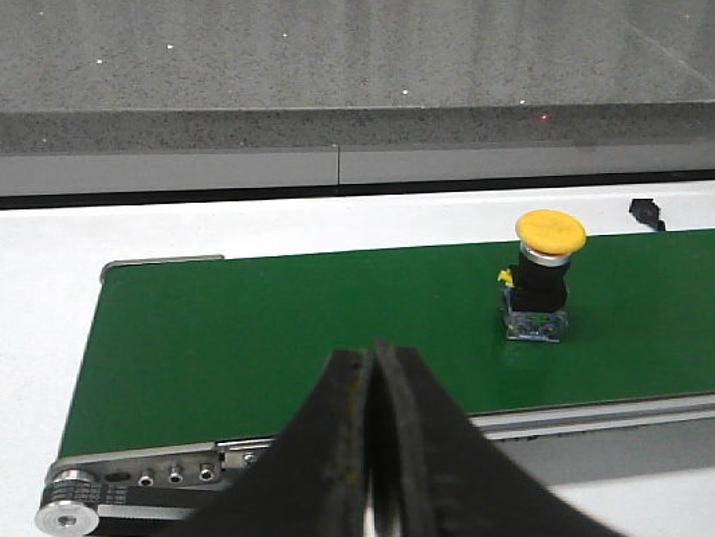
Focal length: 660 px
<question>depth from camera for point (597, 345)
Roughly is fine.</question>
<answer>39 cm</answer>
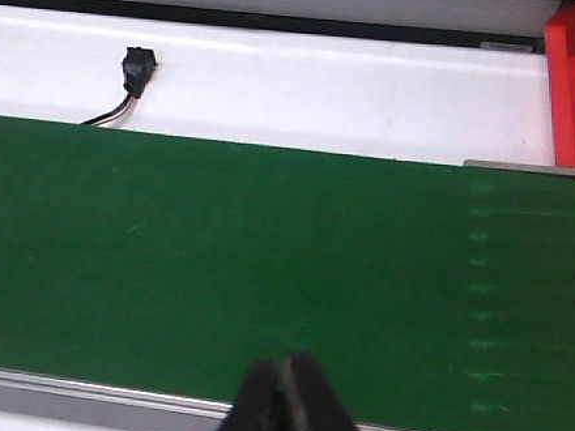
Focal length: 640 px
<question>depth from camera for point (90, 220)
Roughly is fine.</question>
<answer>34 cm</answer>
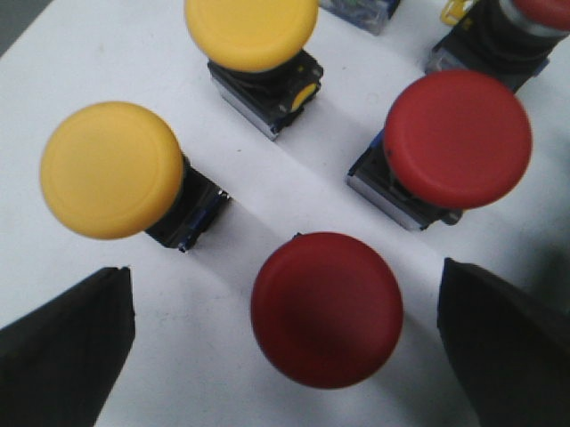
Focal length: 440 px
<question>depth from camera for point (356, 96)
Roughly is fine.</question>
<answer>20 cm</answer>
